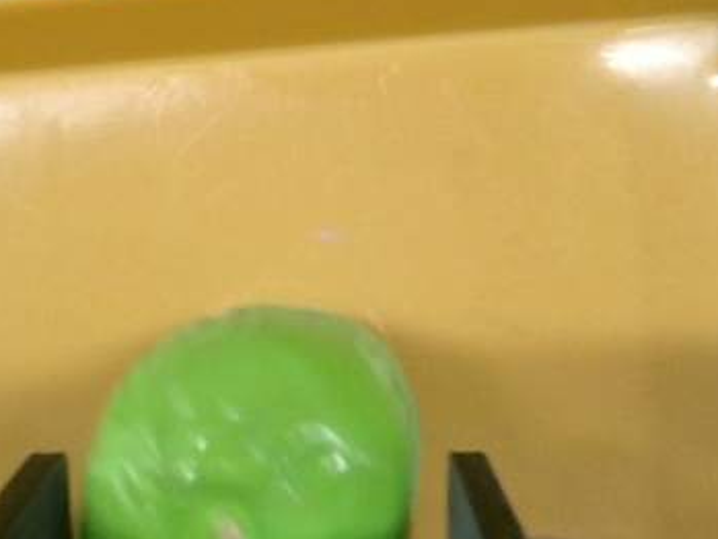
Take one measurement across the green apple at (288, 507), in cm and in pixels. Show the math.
Real size ≈ 5.7 cm
Opposite edges: (85, 489), (411, 518)
Size in pixels = √((411 - 85)² + (518 - 489)²) = 327 px
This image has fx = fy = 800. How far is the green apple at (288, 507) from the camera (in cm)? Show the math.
Depth = focal length × real size / size in pixels = 800 × 5.7 / 327 = 13.9 cm
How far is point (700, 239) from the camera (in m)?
0.201
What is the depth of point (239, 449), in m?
0.132
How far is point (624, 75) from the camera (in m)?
0.203
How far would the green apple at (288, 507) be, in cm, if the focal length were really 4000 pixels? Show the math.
Depth = focal length × real size / size in pixels = 4000 × 5.7 / 327 = 69.7 cm
